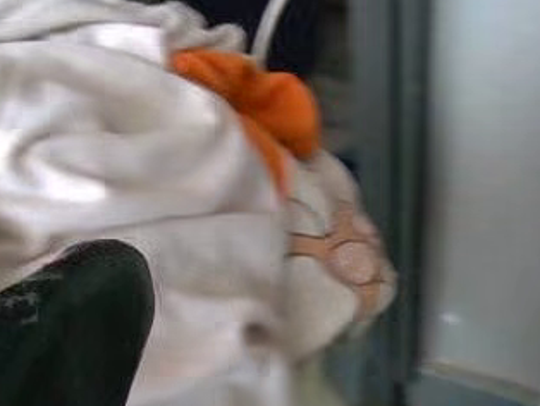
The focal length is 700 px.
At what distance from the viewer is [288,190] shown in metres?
0.313

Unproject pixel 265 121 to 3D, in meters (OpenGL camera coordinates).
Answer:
(-0.002, 0.040, -0.347)

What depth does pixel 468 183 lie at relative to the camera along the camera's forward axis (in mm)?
842

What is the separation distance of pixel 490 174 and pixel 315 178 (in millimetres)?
554

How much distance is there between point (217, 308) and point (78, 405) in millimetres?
167

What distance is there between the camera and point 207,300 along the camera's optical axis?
24.6 centimetres

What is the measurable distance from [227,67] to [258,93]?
0.86 inches

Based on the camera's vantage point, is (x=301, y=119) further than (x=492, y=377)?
No

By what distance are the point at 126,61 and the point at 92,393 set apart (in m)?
0.226

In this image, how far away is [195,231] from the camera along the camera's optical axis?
10.27 inches

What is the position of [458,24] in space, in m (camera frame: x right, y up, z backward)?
(0.209, 0.197, -0.758)

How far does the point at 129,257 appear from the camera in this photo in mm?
103

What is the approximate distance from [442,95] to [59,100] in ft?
2.014

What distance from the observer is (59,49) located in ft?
0.942

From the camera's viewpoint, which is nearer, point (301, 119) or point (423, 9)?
point (301, 119)

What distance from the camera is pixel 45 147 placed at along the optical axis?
0.248 metres

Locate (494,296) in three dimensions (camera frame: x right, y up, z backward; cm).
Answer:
(29.6, -12.4, -88.6)

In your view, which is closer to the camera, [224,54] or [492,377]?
[224,54]

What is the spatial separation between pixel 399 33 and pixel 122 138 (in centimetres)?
54.1

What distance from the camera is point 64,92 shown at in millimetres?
267

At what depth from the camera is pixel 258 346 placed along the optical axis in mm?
246
